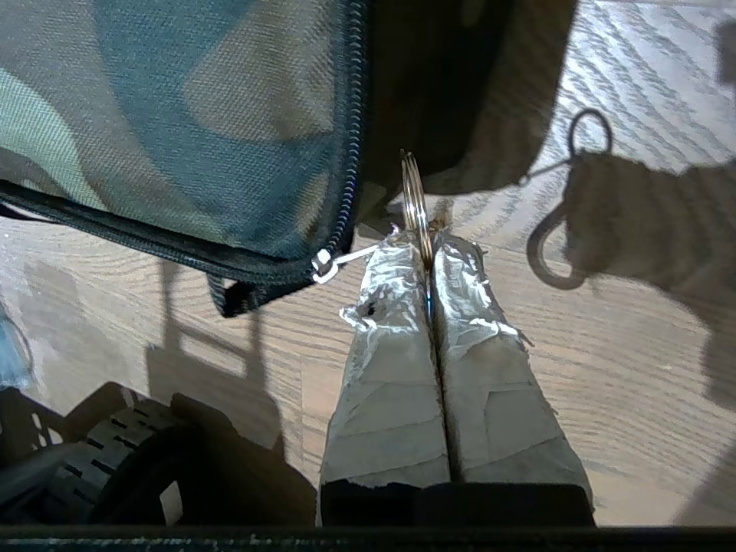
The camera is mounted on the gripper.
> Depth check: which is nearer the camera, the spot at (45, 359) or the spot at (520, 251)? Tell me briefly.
That would be the spot at (520, 251).
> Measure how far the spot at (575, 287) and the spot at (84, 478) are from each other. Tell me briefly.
41.1 centimetres
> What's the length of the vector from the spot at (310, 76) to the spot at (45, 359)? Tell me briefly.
approx 64.2 centimetres
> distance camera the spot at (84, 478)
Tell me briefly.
Its depth is about 41.3 centimetres.
